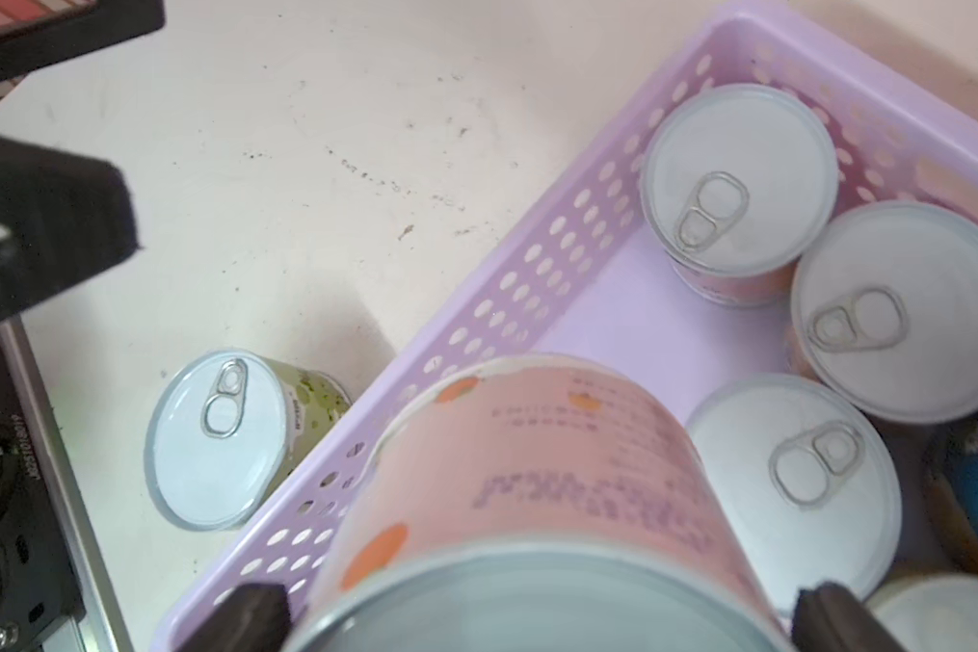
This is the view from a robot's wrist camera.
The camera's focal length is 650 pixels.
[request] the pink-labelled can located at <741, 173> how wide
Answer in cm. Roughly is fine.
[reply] 8 centimeters.
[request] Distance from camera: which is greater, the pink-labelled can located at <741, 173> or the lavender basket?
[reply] The lavender basket.
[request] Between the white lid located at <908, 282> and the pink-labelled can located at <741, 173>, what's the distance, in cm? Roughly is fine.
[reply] 7 centimeters.
